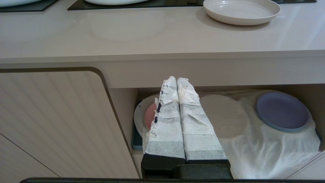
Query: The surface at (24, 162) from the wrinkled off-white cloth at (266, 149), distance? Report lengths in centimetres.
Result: Approx. 99.6cm
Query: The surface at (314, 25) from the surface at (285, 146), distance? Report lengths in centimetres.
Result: Approx. 48.6cm
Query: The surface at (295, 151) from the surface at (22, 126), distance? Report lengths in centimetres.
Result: Approx. 101.4cm
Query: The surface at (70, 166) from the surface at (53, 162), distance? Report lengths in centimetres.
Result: Approx. 6.7cm
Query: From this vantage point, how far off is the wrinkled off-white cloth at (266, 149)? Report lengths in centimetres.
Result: Approx. 68.1cm
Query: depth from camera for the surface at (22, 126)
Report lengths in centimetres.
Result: Approx. 49.6cm
